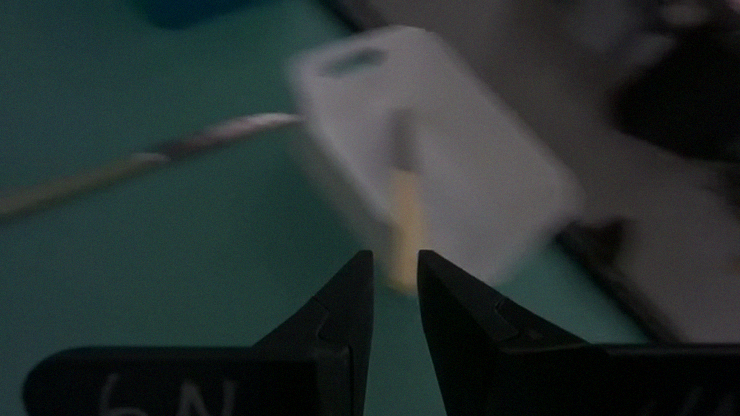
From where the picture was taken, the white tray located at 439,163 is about 0.356 meters away.
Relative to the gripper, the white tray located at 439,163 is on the right.
